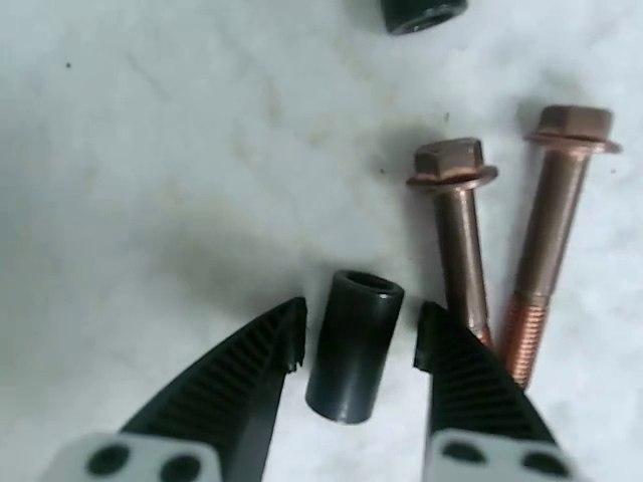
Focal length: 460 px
Looking through the camera, the black sleeve @ (x=354, y=347) is about 129 mm away.
Relative to the camera, the point at (x=539, y=157) sits at a depth of 130 mm.
The point at (x=134, y=310) and the black sleeve @ (x=354, y=347) sit about 68 mm from each other.
Relative to the camera, the point at (x=243, y=422) sits at a depth of 86 mm.
Relative to the camera, the point at (x=134, y=310) sits at a depth of 139 mm.
The range offset of the point at (x=354, y=222) beyond the point at (x=129, y=436) is 59 mm.
The distance from the camera to the point at (x=297, y=114) is 127 mm.
